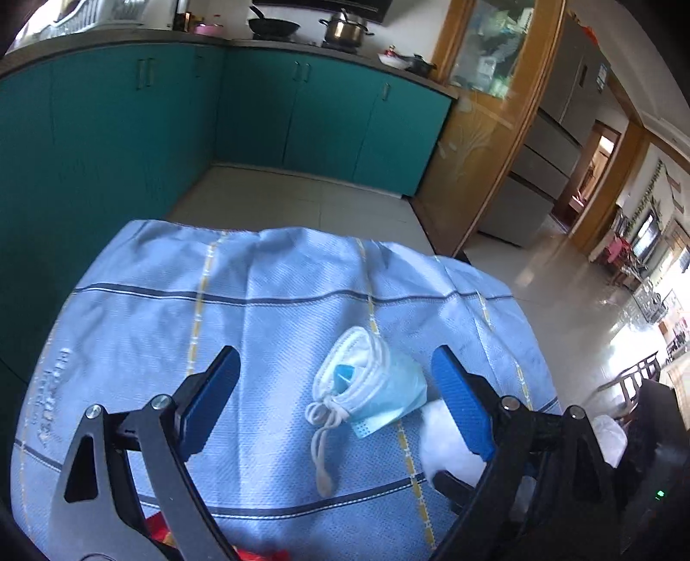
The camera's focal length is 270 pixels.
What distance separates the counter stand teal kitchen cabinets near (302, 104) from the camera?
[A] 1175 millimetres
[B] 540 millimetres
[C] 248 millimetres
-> A
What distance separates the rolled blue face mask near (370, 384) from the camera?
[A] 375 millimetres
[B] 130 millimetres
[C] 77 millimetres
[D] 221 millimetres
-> B
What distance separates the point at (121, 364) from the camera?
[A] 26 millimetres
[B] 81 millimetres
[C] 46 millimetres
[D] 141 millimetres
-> D
